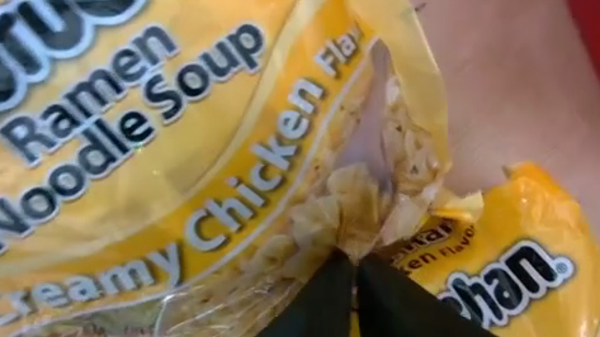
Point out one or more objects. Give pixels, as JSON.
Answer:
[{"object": "yellow Creamy Chicken packet", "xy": [168, 152]}]

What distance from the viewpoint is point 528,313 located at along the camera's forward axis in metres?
0.10

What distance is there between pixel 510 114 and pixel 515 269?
6.1 cm

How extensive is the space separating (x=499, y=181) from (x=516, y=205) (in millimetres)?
37

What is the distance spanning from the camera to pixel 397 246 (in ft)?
0.37

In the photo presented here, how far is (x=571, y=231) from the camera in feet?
0.33

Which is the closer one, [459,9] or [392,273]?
[392,273]

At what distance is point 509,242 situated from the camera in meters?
0.10

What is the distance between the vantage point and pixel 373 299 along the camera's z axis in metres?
0.08

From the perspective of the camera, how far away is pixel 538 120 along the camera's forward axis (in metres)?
0.14

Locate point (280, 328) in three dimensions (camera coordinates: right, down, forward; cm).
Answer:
(-0.3, 2.5, 6.3)

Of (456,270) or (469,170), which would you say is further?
(469,170)

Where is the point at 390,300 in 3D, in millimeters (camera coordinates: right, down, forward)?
(17, 24, 74)

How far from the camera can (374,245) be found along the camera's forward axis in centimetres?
11.2

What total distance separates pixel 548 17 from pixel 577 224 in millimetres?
76

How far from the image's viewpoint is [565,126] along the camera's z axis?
14.1 cm

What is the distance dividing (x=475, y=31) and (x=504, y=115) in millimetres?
30
